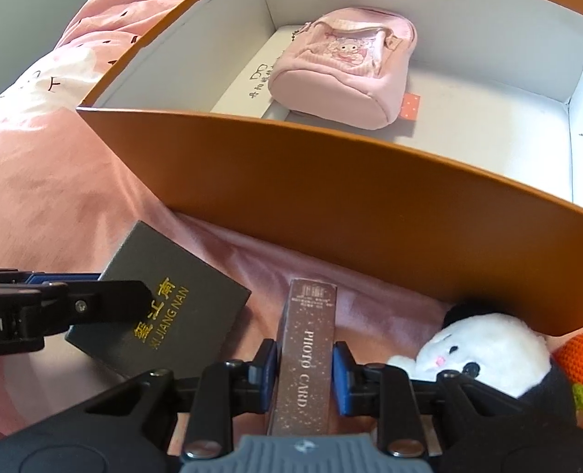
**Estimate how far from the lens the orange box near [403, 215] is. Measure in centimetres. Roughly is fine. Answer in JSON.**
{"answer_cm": 12}

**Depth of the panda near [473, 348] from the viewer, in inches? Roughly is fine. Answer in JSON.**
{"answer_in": 4}

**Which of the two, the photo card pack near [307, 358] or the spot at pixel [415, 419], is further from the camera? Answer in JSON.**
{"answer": "photo card pack near [307, 358]"}

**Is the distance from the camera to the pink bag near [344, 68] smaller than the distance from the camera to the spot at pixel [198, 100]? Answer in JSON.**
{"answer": true}

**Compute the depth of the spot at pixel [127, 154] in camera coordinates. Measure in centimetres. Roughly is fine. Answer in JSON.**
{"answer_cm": 19}

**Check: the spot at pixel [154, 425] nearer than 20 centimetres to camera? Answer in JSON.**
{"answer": true}

